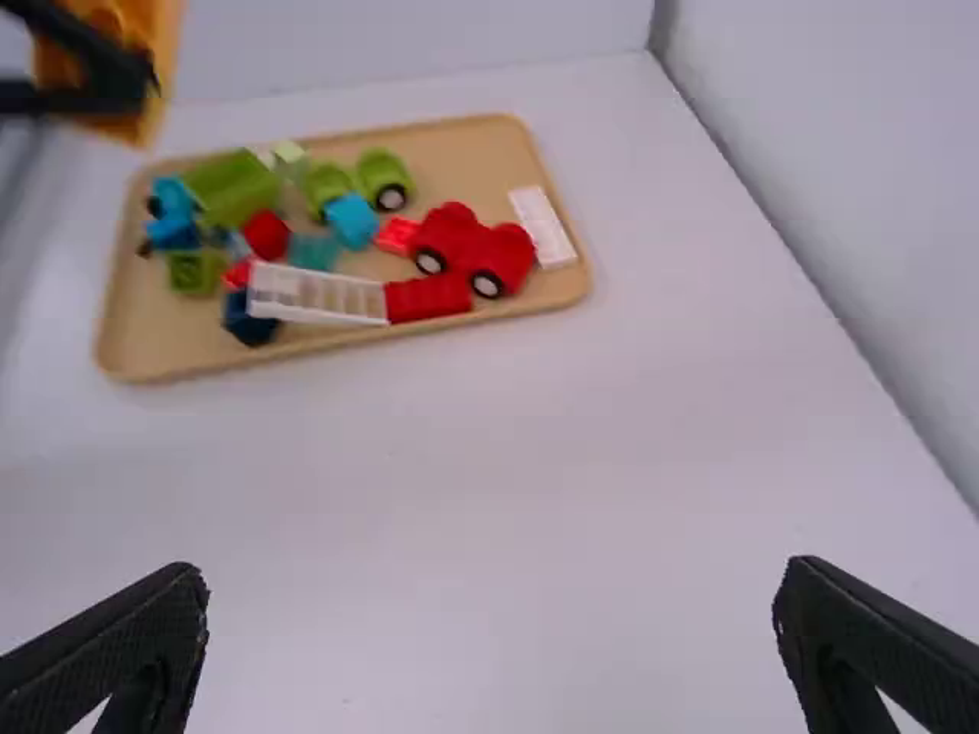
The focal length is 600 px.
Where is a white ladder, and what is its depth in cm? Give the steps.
Location: (291, 294)
Edge pixels: (250, 287), (386, 307)
Span in pixels = sqrt((386 - 250)^2 + (307 - 287)^2) = 137 px
True span: about 9.7 cm
Distance from the camera = focal length * true span / span in pixels = 600 * 9.7 / 137 = 42.5 cm
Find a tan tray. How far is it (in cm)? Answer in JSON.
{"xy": [161, 335], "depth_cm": 45.5}
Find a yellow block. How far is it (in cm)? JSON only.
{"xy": [141, 23], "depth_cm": 18.4}
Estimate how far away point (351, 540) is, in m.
0.362
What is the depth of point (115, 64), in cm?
17.1
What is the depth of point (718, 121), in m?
0.632
